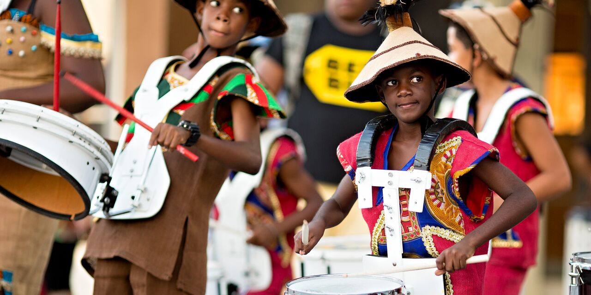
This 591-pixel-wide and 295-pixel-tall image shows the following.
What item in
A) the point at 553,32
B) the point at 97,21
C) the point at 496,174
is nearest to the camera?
the point at 496,174

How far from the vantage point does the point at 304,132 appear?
1195 cm

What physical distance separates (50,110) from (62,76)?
520 millimetres

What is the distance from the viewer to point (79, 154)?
20.4 ft

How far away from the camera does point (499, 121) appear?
27.1 feet

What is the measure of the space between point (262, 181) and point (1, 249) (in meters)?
2.98

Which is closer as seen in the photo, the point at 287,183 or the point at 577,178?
the point at 287,183

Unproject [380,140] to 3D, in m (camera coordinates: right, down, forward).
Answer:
(0.32, -0.03, 6.21)

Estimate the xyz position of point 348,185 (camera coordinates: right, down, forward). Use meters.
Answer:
(0.20, 0.14, 6.33)

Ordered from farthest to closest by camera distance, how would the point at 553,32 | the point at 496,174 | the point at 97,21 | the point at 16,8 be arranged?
the point at 553,32 → the point at 97,21 → the point at 16,8 → the point at 496,174

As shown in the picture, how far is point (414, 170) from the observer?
18.6 ft

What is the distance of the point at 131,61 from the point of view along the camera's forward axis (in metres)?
14.6

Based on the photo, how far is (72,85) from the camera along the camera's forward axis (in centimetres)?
706

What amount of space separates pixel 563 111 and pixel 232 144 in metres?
15.2

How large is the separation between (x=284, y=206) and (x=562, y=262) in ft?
38.8

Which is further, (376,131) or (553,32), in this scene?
(553,32)

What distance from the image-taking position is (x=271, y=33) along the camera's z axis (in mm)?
7830

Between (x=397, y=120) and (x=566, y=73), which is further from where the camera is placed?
(x=566, y=73)

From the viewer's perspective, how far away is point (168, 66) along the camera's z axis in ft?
23.9

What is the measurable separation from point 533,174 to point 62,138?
10.1ft

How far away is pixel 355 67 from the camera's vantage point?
1139cm

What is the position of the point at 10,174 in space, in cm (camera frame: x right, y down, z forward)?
(-120, 12, 697)

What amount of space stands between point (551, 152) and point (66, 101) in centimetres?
254
